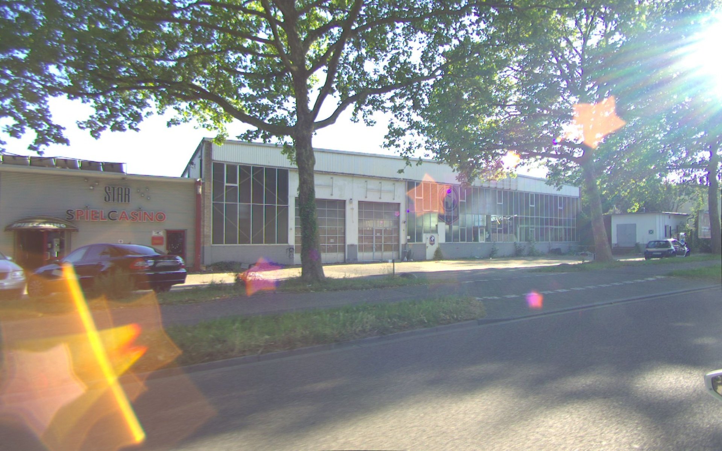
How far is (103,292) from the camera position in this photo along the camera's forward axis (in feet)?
27.9

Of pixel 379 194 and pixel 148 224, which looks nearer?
pixel 148 224

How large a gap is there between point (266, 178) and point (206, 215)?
6528 millimetres

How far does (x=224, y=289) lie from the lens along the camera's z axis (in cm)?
920

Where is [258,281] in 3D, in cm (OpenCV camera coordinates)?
(-289, 142, 1022)

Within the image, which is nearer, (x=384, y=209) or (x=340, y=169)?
(x=340, y=169)

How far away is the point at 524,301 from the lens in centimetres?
856

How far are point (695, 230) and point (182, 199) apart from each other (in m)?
45.4

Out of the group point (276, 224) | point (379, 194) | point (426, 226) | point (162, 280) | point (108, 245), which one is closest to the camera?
point (162, 280)

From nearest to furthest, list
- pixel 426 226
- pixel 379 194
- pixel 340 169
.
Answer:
pixel 340 169 < pixel 379 194 < pixel 426 226

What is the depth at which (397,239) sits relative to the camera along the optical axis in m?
30.1

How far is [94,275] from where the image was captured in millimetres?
8483

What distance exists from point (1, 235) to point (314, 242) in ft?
57.9

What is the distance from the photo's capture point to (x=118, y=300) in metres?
7.96

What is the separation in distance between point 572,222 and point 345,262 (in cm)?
3076

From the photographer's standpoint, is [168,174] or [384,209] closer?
[168,174]

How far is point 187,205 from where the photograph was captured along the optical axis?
71.8ft

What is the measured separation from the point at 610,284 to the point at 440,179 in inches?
854

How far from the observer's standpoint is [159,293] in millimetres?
8893

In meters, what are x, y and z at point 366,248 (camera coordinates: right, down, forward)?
(0.25, 1.55, 28.66)

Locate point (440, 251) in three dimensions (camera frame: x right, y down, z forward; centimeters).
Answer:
(661, 190, 3196)

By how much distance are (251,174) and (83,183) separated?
8.75m

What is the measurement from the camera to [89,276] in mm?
8091
